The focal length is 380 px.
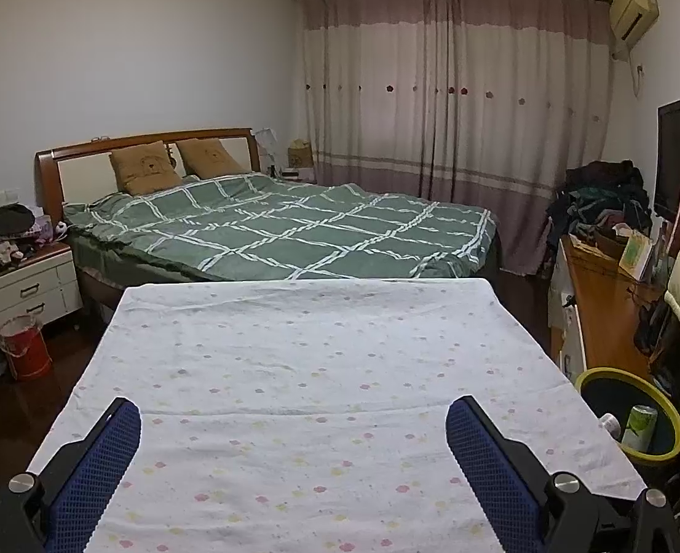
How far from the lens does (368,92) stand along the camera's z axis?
3.209 meters

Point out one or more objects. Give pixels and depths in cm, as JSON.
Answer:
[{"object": "white flowered cloth", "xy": [292, 387], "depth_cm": 41.0}, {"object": "red bucket", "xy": [25, 347], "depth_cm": 128.0}, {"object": "green checked quilt", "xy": [280, 226], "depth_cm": 175.6}]

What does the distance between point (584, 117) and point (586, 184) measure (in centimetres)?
81.2

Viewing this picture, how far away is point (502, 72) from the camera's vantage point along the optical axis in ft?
8.552

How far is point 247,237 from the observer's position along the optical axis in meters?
1.572

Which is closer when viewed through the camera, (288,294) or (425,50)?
(288,294)

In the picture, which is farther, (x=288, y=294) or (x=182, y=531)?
(x=288, y=294)

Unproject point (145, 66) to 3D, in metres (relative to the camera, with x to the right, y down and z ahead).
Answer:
(-1.314, -1.529, 2.130)

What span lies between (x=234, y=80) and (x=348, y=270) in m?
2.545

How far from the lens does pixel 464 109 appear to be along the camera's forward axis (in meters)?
2.868

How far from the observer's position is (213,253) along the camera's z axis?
135.1 cm

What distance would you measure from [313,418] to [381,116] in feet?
10.848

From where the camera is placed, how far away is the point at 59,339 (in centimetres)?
163.7

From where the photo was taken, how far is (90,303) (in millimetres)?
1715

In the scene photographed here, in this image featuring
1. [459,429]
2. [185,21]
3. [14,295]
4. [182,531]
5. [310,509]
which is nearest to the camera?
[459,429]

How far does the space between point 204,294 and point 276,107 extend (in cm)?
334.2

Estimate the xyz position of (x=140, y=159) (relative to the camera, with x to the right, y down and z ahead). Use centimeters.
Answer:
(-126.8, -78.6, 213.5)

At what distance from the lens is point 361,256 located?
1.358 m
